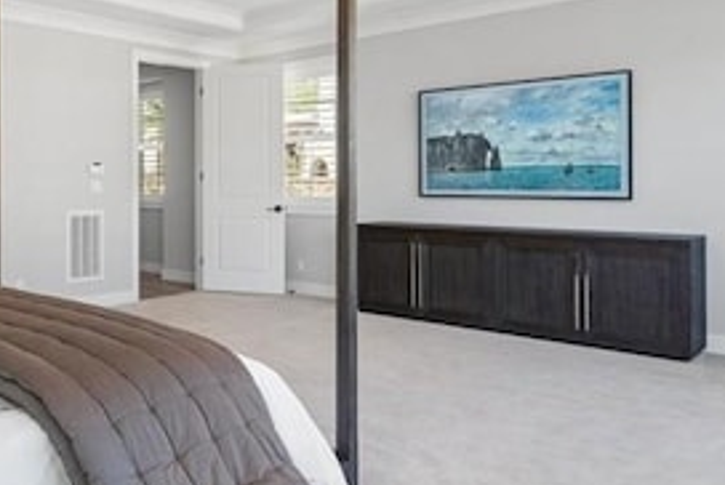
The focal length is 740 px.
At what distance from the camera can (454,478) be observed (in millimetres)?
3065

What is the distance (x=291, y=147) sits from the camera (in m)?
6.98

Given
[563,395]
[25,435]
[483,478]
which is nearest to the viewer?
[25,435]

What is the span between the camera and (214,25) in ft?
21.0

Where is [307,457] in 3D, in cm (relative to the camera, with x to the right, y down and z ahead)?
(-17, 59, 215)

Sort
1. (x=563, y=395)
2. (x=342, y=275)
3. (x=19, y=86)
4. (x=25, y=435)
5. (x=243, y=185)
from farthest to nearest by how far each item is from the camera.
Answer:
(x=243, y=185), (x=19, y=86), (x=563, y=395), (x=342, y=275), (x=25, y=435)

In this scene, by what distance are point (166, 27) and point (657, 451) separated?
4.94 m

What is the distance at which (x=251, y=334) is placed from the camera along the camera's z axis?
528cm

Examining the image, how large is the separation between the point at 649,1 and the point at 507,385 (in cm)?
283

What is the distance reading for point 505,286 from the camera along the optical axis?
5.64 meters

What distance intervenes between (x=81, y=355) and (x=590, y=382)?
3336 mm

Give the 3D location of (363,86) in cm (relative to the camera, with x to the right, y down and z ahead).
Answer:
(-4, -141, 677)

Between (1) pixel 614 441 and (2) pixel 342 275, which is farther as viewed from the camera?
(1) pixel 614 441

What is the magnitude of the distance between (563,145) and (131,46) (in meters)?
3.60

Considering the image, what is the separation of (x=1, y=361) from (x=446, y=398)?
8.92 feet

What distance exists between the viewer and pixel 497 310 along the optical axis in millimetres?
5680

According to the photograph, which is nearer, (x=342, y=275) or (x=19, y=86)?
(x=342, y=275)

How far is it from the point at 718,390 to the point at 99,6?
470cm

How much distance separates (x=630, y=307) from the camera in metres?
5.22

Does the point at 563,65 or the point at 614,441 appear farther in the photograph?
the point at 563,65

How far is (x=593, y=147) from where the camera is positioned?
5666 millimetres

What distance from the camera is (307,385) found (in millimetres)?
4136

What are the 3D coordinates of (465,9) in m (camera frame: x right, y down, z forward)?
(0.75, -1.85, 6.05)
